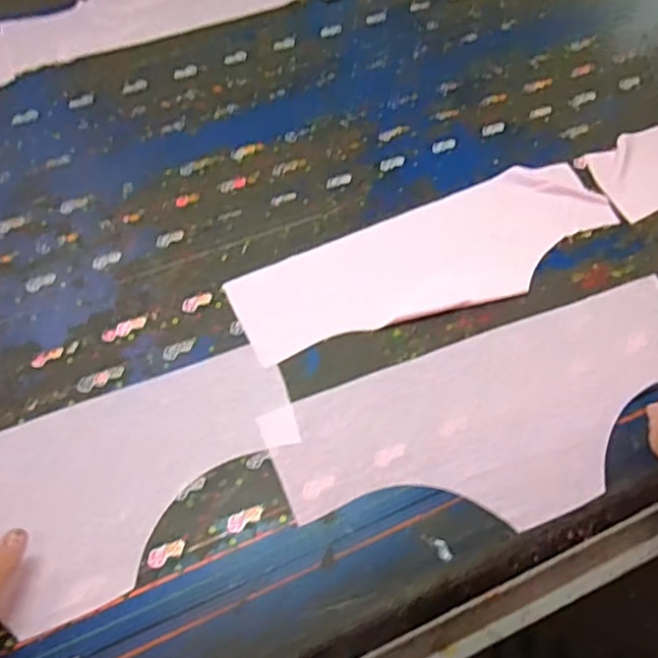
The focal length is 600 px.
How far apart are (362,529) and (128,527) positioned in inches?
8.61

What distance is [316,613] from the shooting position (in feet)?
1.686

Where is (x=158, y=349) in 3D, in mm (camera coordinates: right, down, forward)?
(-184, 26, 656)

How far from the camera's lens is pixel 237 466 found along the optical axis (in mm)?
582

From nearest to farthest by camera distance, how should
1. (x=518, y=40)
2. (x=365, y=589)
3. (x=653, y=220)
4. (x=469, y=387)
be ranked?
1. (x=365, y=589)
2. (x=469, y=387)
3. (x=653, y=220)
4. (x=518, y=40)

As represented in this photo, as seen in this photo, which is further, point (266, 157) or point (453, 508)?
point (266, 157)

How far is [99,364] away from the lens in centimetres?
64.4

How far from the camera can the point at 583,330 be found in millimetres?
658

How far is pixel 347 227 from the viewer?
29.32 inches

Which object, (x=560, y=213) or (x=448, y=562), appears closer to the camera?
(x=448, y=562)

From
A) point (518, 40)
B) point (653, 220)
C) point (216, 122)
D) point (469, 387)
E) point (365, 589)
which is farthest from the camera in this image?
point (518, 40)

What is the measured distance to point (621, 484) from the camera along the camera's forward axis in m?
0.583

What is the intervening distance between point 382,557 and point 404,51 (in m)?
0.712

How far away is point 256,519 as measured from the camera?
0.557m

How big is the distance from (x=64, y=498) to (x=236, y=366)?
209 millimetres

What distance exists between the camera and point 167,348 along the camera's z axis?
0.654 metres

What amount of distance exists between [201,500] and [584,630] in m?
1.195

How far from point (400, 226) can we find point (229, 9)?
1.613 ft

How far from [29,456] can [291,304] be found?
30.9 centimetres

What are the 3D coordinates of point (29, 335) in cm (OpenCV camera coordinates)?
(-32.8, 1.1, 66.5)

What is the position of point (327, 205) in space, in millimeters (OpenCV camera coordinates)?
(-2, -149, 761)

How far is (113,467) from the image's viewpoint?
0.578 metres

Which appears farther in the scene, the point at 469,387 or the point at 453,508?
the point at 469,387
